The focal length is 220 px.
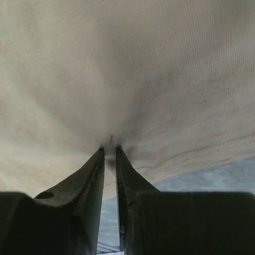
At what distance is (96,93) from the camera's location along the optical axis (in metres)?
0.10

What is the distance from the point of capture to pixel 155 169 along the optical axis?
0.16 m

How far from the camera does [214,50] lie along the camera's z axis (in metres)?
0.09

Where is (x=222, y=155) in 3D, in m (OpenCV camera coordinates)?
(0.063, 0.018, 0.149)

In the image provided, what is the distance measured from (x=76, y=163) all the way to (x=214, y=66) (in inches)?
4.39

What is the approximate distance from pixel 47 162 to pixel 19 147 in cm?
2.4

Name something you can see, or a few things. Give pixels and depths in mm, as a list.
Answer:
- tan cloth (102, 66): 94 mm

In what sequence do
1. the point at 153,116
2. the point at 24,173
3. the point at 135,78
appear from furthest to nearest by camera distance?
the point at 24,173
the point at 153,116
the point at 135,78

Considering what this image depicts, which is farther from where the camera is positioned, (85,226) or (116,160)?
(116,160)

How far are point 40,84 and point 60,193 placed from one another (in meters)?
0.05

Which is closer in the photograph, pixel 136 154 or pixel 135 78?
pixel 135 78

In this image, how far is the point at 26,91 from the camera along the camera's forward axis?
105 millimetres

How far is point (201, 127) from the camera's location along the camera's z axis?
128mm

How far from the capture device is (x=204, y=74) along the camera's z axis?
3.83 inches

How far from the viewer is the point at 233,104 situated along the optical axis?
0.11 m

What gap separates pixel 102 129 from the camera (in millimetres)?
127

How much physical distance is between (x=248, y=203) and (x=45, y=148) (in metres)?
0.13

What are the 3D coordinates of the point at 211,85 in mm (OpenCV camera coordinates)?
(38, -20, 102)
